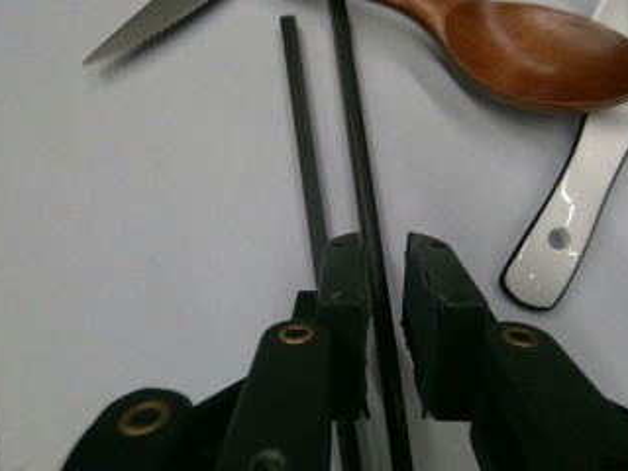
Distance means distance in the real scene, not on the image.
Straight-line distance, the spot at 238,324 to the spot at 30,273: 0.066 metres.
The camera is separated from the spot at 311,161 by 0.141 metres.
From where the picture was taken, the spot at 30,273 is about 0.133 metres away.
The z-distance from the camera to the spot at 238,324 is 0.123 metres.
